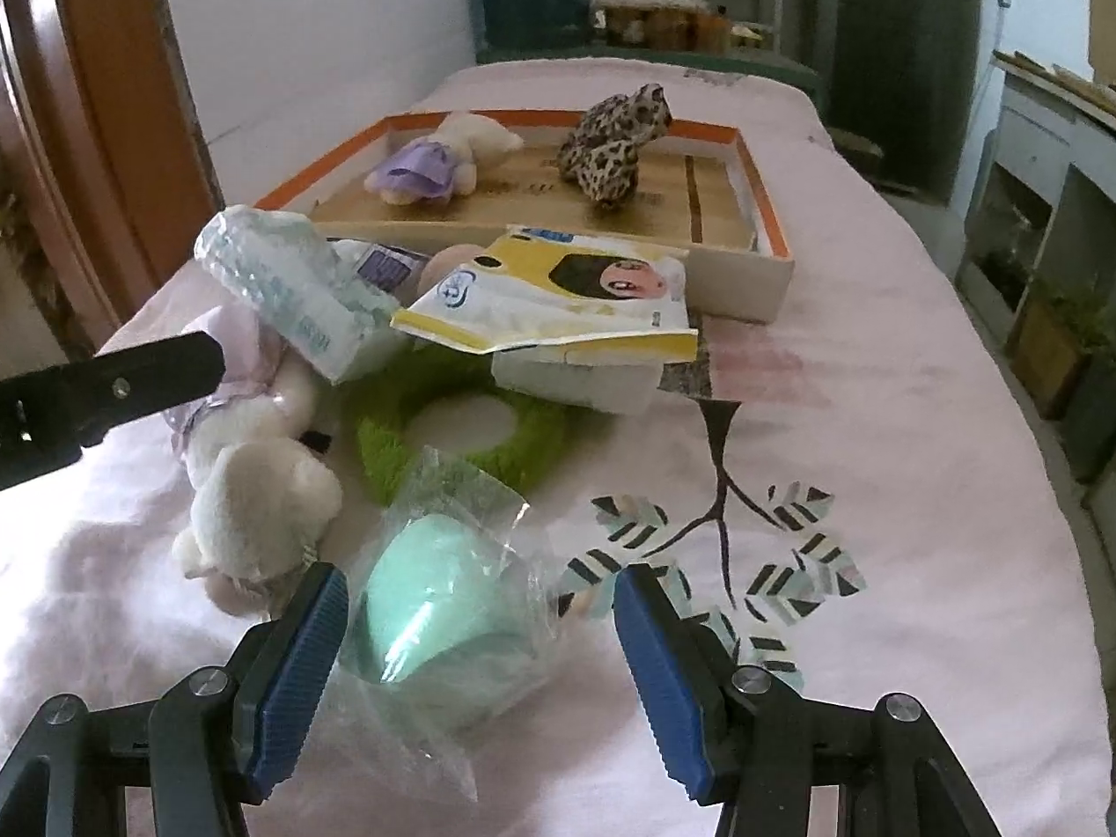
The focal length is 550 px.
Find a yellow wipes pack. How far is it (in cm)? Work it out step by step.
Location: (590, 299)
Opposite edges: (438, 284), (685, 308)
Size in pixels = sqrt((685 - 438)^2 + (308 - 284)^2) = 248 px
True size ≈ 7.1 cm
Depth = focal length * true size / size in pixels = 550 * 7.1 / 248 = 15.7 cm
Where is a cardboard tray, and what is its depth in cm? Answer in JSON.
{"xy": [702, 196], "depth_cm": 30.8}
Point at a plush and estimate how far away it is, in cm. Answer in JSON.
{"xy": [443, 165], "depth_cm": 30.0}
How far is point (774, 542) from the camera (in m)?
0.150
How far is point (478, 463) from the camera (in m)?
0.167
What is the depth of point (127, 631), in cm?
14.2
